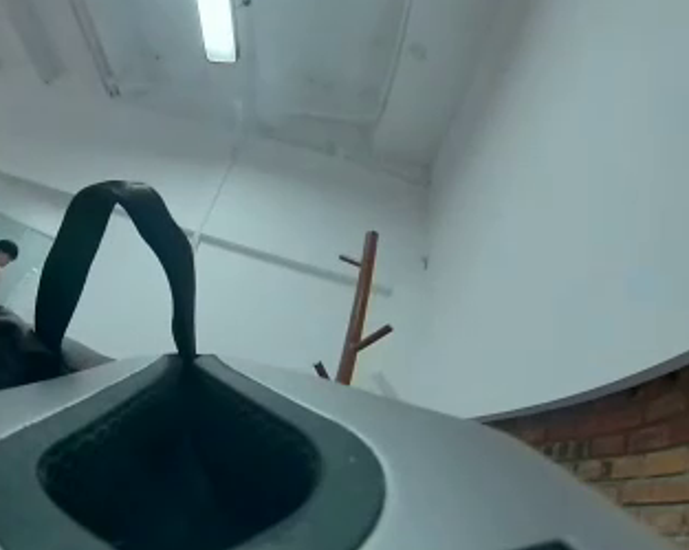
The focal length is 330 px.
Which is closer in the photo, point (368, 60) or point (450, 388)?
point (450, 388)

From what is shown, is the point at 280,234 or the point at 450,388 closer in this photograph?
the point at 450,388

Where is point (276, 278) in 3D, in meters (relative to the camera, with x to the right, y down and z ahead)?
(-0.401, 0.026, 2.040)

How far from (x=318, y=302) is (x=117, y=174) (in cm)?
171.9

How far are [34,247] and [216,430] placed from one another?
2.856m

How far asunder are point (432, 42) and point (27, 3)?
10.415 feet

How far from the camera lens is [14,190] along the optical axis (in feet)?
6.184

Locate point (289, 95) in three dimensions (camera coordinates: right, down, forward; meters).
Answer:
(-0.323, -1.286, 2.218)

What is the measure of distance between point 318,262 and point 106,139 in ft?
6.517

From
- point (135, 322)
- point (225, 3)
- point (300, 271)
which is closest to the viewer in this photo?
point (225, 3)

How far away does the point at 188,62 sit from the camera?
205.7cm

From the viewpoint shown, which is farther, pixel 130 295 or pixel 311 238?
pixel 311 238

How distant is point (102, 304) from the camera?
168.5cm

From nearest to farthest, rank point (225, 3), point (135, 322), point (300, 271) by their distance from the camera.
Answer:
point (225, 3)
point (135, 322)
point (300, 271)

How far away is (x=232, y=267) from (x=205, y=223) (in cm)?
35.6

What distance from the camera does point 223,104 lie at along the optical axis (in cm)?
235.1

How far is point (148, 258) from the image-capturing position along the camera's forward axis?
1.870 m

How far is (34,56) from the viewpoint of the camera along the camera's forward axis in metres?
1.686

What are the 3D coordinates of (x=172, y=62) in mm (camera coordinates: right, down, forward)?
(-1251, -1697, 2068)

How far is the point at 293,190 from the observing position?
2262 millimetres

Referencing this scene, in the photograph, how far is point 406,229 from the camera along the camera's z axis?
2325mm

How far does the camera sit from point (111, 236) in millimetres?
1845

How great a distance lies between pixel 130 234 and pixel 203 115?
121.2 centimetres
